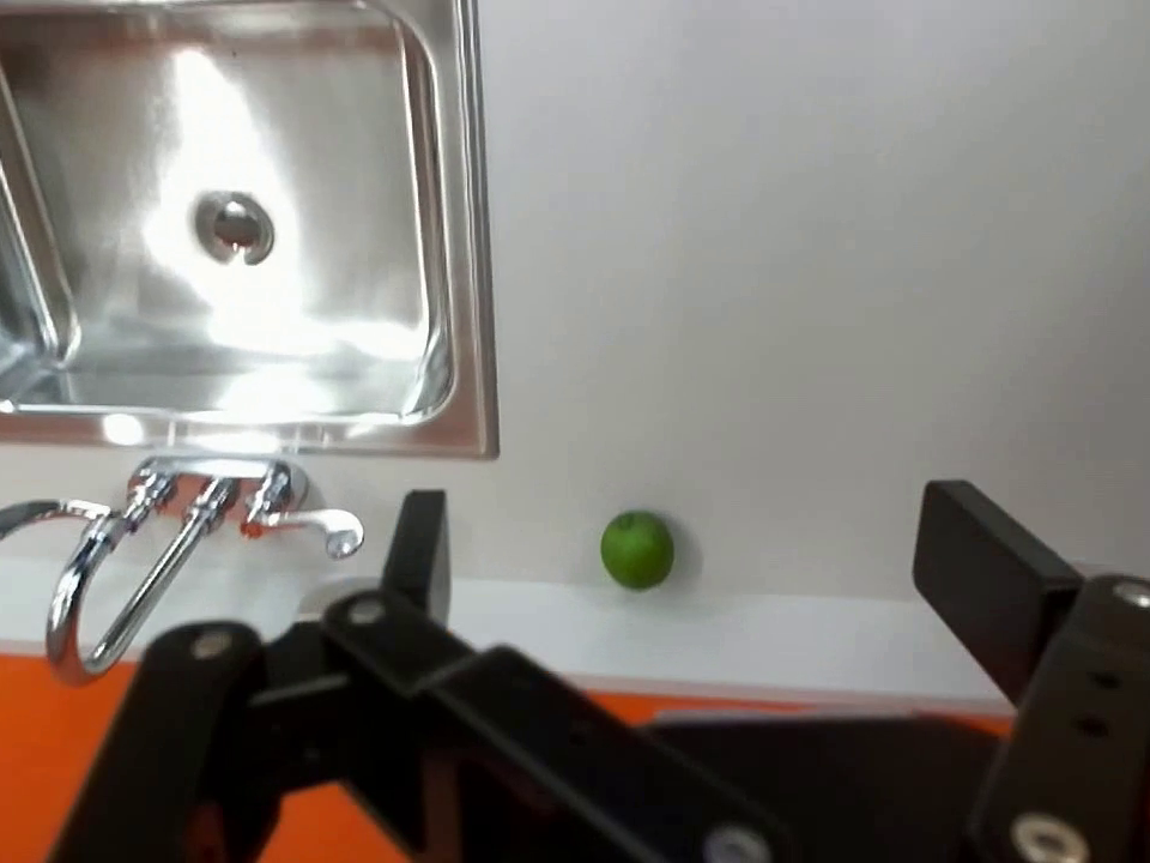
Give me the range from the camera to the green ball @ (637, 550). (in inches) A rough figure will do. 28 in.
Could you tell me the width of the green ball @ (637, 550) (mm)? 62 mm.
